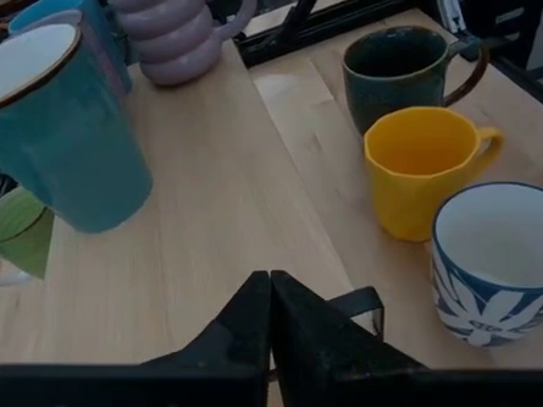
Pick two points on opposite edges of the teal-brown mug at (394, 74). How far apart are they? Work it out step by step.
True size ~ 14.0 cm
Edge pixels: (347, 90), (482, 45)
Apparent size = sqrt((482 - 347)**2 + (90 - 45)**2) = 142 px
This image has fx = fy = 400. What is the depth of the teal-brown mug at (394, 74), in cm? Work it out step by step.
Distance = focal length * true size / apparent size = 400 * 14.0 / 142 = 39.4 cm
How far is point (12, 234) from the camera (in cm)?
41.1
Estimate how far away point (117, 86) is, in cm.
36.2
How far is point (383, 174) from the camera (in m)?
0.322
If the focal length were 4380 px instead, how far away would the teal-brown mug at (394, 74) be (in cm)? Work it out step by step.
Distance = focal length * true size / apparent size = 4380 * 14.0 / 142 = 431.8 cm
